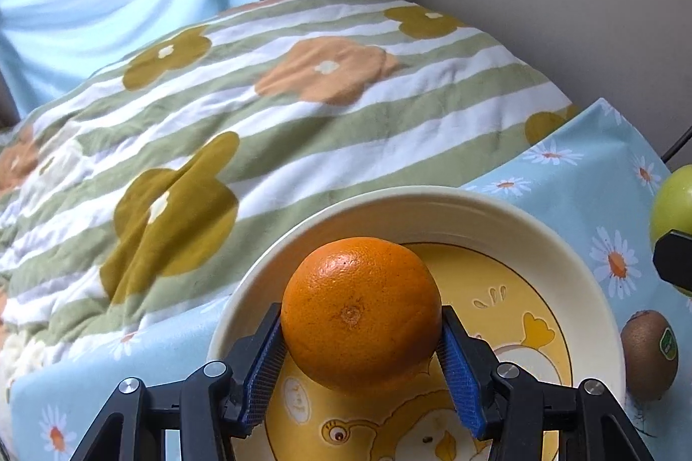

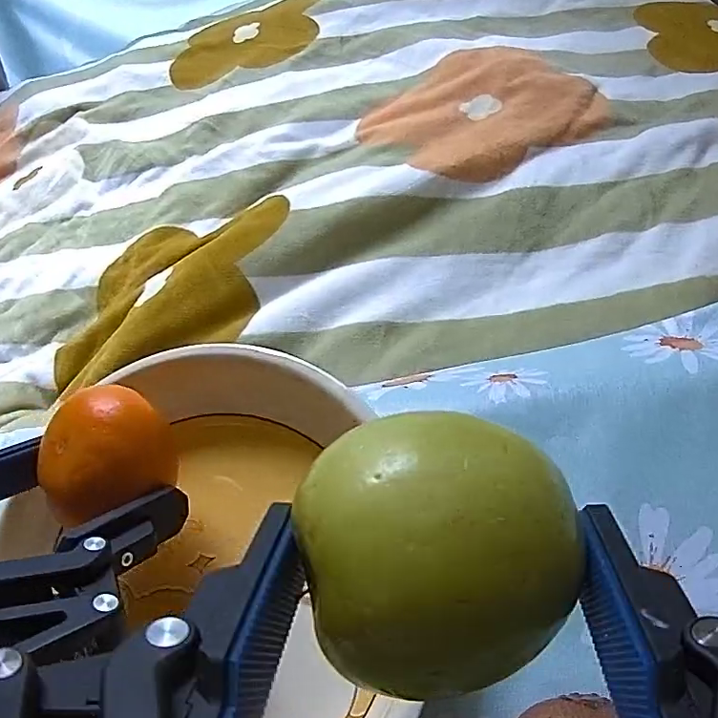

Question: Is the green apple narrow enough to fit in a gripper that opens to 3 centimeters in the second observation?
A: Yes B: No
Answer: B: No

